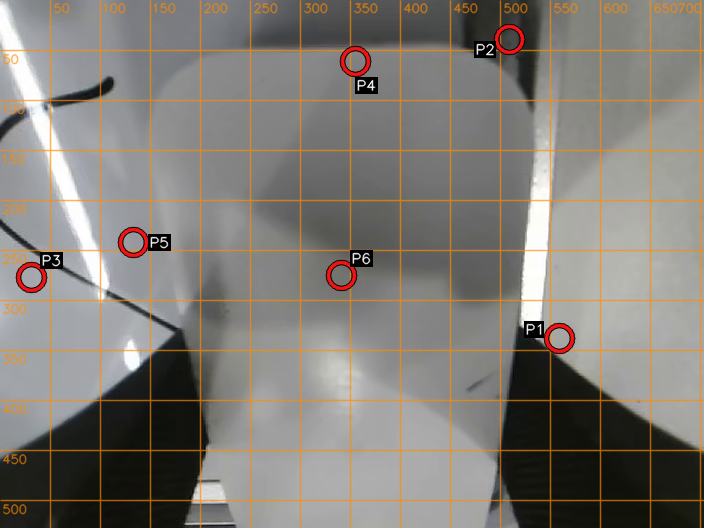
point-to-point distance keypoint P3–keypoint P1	5.3 in
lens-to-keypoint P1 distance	5.7 in
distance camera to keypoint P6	3.5 in
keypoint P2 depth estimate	4.0 in
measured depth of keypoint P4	3.0 in
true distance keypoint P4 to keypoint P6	1.3 in
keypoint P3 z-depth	5.2 in
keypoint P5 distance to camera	4.9 in
